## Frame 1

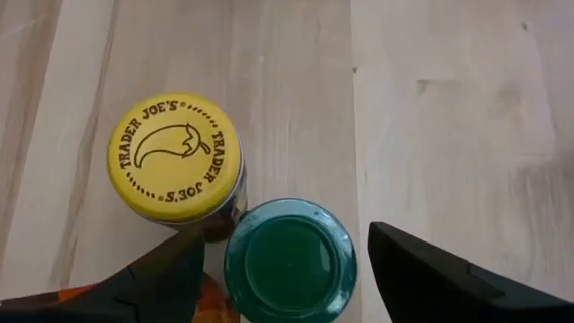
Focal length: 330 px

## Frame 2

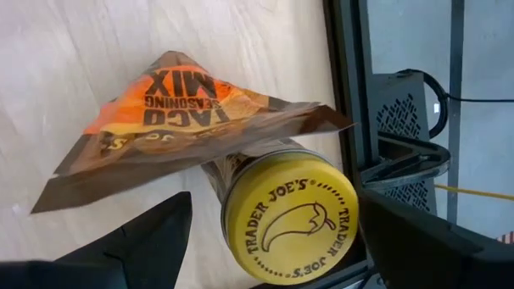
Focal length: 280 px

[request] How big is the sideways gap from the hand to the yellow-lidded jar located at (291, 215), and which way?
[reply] 0.005 m to the right
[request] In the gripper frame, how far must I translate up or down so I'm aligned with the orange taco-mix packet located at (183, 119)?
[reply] 0.032 m up
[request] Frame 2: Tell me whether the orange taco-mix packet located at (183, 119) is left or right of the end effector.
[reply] left
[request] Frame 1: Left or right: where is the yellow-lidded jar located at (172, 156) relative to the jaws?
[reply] left
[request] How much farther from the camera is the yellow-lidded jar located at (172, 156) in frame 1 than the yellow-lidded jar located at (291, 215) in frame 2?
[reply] 0.027 m
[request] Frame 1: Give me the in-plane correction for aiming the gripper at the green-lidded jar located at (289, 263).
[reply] 0.001 m to the right / 0.007 m down
